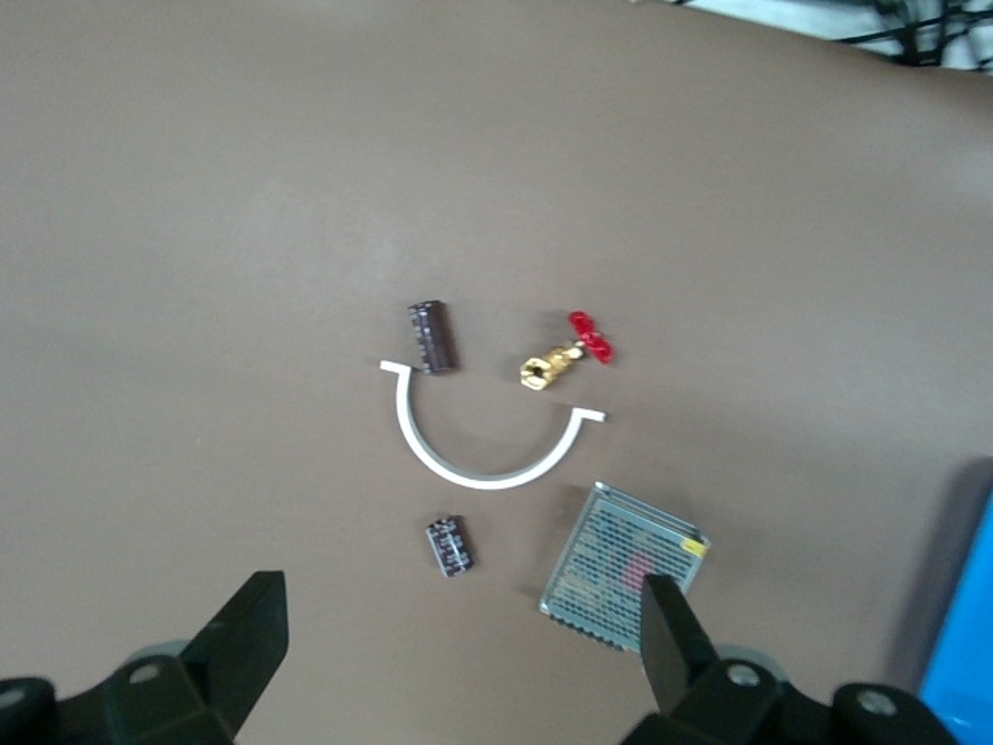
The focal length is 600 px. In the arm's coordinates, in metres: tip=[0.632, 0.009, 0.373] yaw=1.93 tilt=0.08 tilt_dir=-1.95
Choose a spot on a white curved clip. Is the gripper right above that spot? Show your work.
White curved clip: at (494, 481)
Spot straight below the gripper: (516, 433)
Error right in the picture ≈ -0.020 m
Error up in the picture ≈ -0.040 m
Picture right, in the arm's axes = (cos(yaw), sin(yaw)) = (cos(1.93), sin(1.93)) = (-0.352, 0.936)
Picture up, in the arm's axes = (-sin(yaw), cos(yaw)) = (-0.936, -0.352)
Move = error right × picture right + error up × picture up = -0.020 × (-0.352, 0.936) + (-0.040) × (-0.936, -0.352) = (0.044, -0.005) m
New position = tip + move = (0.632, 0.009) + (0.044, -0.005) = (0.676, 0.004) m
Length of the move = √(0.044² + (-0.005)²) = 0.044 m
Lined up (within 0.02 m)? 0.044 ≥ 0.02, so no
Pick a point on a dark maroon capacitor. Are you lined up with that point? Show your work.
Dark maroon capacitor: at (429, 317)
Spot straight below the gripper: (516, 433)
Error right in the picture ≈ -0.073 m
Error up in the picture ≈ 0.104 m
Picture right, in the arm's axes = (cos(yaw), sin(yaw)) = (cos(1.93), sin(1.93)) = (-0.352, 0.936)
Picture up, in the arm's axes = (-sin(yaw), cos(yaw)) = (-0.936, -0.352)
Move = error right × picture right + error up × picture up = -0.073 × (-0.352, 0.936) + 0.104 × (-0.936, -0.352) = (-0.072, -0.105) m
New position = tip + move = (0.632, 0.009) + (-0.072, -0.105) = (0.560, -0.096) m
Length of the move = √((-0.072)² + (-0.105)²) = 0.127 m
Lined up (within 0.02 m)? 0.127 ≥ 0.02, so no
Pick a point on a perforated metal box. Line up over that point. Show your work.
Perforated metal box: at (622, 542)
Spot straight below the gripper: (516, 433)
Error right in the picture ≈ 0.090 m
Error up in the picture ≈ -0.089 m
Picture right, in the arm's axes = (cos(yaw), sin(yaw)) = (cos(1.93), sin(1.93)) = (-0.352, 0.936)
Picture up, in the arm's axes = (-sin(yaw), cos(yaw)) = (-0.936, -0.352)
Move = error right × picture right + error up × picture up = 0.090 × (-0.352, 0.936) + (-0.089) × (-0.936, -0.352) = (0.052, 0.116) m
New position = tip + move = (0.632, 0.009) + (0.052, 0.116) = (0.684, 0.125) m
Length of the move = √(0.052² + 0.116²) = 0.127 m
Lined up before the move (within 0.02 m)? 0.127 ≥ 0.02, so no
